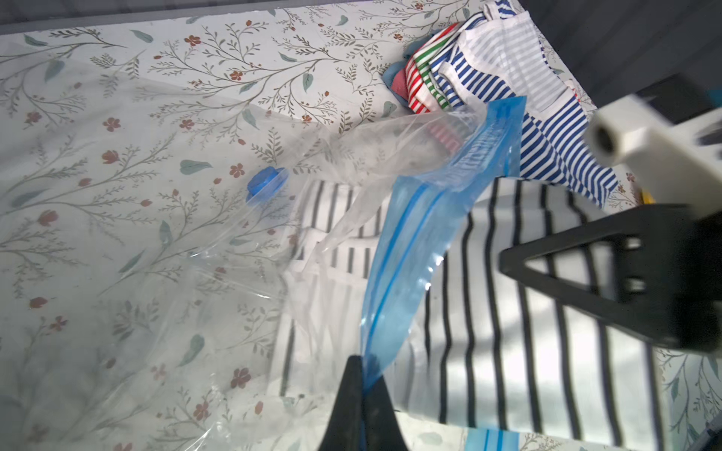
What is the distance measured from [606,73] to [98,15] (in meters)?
0.801

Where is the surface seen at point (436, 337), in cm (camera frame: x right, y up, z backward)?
(5.5, -7.8, -18.5)

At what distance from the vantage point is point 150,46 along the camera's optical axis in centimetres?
32.2

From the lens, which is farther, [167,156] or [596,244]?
[167,156]

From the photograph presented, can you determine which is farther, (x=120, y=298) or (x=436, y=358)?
(x=120, y=298)

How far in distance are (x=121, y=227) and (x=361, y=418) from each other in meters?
0.301

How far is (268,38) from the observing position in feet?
1.183

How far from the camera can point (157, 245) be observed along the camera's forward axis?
251 millimetres

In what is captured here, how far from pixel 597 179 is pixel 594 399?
0.296m

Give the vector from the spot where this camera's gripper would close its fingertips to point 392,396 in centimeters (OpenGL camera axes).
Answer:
(2.4, -7.4, -10.0)

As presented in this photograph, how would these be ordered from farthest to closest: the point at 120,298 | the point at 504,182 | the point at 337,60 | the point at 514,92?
the point at 337,60 > the point at 514,92 > the point at 120,298 > the point at 504,182

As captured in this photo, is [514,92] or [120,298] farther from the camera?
[514,92]

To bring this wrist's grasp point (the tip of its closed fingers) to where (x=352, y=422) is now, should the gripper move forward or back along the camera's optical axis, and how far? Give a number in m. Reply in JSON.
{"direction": "back", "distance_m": 0.030}

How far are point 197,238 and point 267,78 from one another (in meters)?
0.217

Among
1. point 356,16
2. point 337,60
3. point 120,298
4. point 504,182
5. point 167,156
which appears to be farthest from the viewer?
point 356,16

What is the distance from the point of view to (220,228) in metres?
0.267

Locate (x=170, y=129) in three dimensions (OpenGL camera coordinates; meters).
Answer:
(-0.219, 0.101, -0.291)

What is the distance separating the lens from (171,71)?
1.035 feet

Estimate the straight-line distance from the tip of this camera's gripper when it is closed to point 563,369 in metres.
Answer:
0.129

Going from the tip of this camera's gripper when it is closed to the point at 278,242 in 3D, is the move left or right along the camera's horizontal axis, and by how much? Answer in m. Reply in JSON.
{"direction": "left", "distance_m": 0.089}

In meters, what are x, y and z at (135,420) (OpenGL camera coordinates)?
(-0.184, -0.150, -0.206)

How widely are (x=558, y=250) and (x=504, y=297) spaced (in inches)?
1.64

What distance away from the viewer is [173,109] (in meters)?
0.300

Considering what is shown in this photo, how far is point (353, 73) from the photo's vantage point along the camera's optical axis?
37.0cm

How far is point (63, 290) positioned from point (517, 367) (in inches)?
14.53

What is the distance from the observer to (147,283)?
0.239 meters

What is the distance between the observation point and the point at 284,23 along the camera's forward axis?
37.6 centimetres
